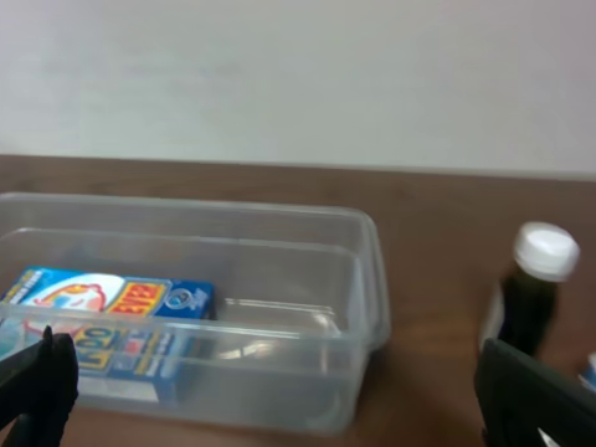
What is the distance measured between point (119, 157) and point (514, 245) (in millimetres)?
572

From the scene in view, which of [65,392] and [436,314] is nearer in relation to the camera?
[65,392]

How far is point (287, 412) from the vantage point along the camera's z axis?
0.248 m

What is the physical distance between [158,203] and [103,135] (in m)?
0.381

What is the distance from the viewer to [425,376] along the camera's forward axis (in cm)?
30.0

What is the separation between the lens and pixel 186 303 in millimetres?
299

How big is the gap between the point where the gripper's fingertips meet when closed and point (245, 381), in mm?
151

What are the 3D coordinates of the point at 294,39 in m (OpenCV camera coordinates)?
(-0.005, -0.244, 0.530)

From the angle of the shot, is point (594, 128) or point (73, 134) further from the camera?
point (73, 134)

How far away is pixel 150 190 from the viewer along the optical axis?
0.542m

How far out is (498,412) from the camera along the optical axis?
0.292 ft

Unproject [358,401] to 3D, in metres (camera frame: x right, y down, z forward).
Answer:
(0.041, 0.123, 0.281)

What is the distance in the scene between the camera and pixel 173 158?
0.629m

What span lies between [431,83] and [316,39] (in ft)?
0.547

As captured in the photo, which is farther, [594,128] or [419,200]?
[594,128]

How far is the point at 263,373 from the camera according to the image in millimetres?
225

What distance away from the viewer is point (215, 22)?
526mm

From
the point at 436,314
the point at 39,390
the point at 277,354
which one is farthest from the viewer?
the point at 436,314

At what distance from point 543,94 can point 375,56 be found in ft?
0.759

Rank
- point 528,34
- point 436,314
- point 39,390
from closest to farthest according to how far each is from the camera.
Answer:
point 39,390, point 436,314, point 528,34

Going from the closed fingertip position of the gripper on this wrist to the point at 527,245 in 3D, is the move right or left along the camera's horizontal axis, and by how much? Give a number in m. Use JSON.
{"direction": "right", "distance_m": 0.151}

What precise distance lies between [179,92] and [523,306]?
505 mm

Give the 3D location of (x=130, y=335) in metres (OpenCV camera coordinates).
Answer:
(-0.092, 0.062, 0.217)

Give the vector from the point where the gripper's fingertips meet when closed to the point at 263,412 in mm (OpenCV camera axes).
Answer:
(-16, 84, 156)

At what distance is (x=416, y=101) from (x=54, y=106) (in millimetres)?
544

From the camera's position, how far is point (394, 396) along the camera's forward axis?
28.6cm

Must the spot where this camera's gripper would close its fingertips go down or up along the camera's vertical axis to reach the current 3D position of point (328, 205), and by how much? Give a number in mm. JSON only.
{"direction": "up", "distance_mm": 57}
